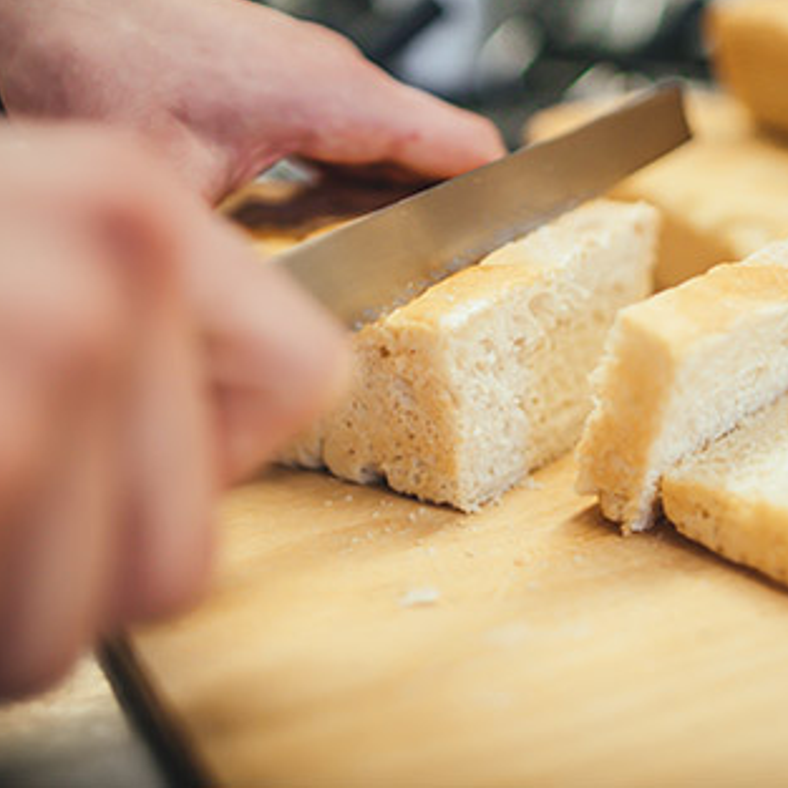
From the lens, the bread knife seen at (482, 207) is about 0.348 m away.
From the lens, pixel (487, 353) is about 0.327 m away.
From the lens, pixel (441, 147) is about 0.363 m away.
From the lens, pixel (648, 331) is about 0.300 m away.
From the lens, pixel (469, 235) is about 0.345 m away.
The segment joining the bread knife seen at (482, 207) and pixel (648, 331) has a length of 0.070 m.
